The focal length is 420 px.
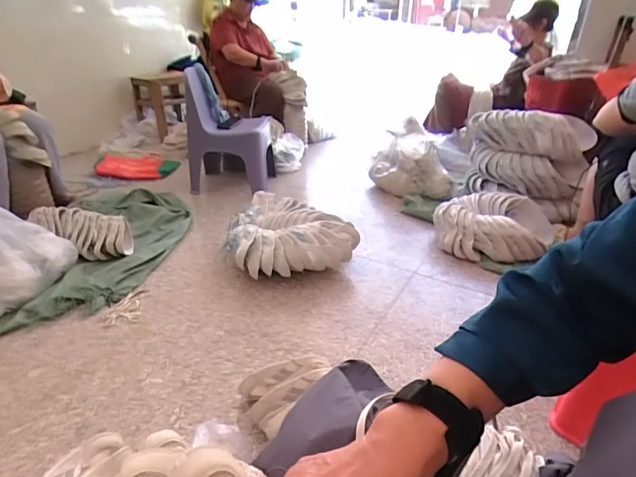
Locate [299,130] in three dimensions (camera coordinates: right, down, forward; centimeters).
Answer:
(-12.7, -73.1, 283.9)

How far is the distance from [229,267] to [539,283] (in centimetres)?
128.0

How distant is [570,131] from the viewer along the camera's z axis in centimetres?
181.5

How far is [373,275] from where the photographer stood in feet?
4.893

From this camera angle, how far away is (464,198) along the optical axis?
5.845 ft

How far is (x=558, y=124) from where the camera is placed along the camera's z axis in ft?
5.857

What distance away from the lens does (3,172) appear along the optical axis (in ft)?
5.306

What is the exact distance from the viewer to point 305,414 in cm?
44.1

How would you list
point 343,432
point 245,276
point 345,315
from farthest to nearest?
point 245,276 → point 345,315 → point 343,432

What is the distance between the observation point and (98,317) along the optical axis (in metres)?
1.258

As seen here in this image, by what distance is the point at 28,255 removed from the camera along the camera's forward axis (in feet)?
4.435

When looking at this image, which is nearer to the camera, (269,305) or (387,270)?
(269,305)

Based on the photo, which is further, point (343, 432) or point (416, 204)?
point (416, 204)

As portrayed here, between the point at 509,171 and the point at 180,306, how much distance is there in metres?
1.480

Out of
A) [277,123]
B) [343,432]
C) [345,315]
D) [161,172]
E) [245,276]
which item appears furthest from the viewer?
[277,123]

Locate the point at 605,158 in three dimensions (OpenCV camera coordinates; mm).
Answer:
(986, -276, 1437)

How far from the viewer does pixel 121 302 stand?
1.327 m

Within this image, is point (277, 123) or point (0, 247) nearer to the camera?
point (0, 247)

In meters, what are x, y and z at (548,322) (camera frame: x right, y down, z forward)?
(0.171, 0.063, 0.311)

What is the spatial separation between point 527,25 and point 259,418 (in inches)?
87.96

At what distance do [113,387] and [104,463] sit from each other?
0.929 feet

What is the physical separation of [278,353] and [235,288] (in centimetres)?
35.7

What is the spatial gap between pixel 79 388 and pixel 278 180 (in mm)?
1598
